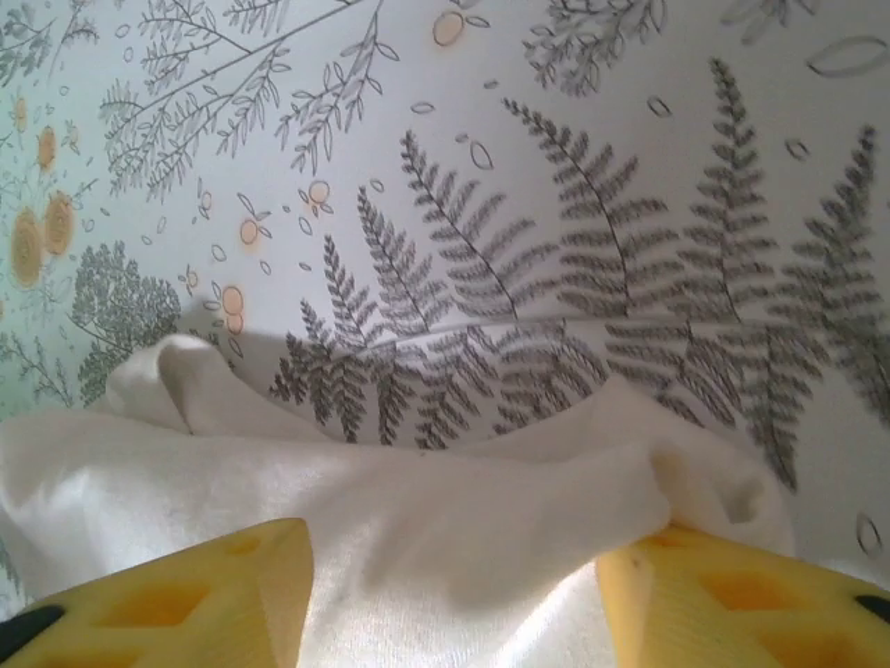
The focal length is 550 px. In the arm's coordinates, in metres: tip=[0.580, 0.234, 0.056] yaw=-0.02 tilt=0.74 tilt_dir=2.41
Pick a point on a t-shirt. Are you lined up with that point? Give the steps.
T-shirt: pixel (417, 529)
Going straight down, the gripper lands at: (494, 519)
Gap right in the picture ≈ -0.020 m
Gap up in the picture ≈ -0.005 m
Picture right, in the arm's axes = (cos(yaw), sin(yaw)) = (cos(-0.02), sin(-0.02)) = (1.000, -0.020)
Picture up, in the arm's axes = (-sin(yaw), cos(yaw)) = (0.020, 1.000)
Move = gap right × picture right + gap up × picture up = -0.020 × (1.000, -0.020) + (-0.005) × (0.020, 1.000) = (-0.020, -0.005) m
Target = tip + move = (0.580, 0.234) + (-0.020, -0.005) = (0.560, 0.229) m
Length of the move = √((-0.020)² + (-0.005)²) = 0.021 m
Lined up (within 0.02 m)? 0.021 ≥ 0.02, so no
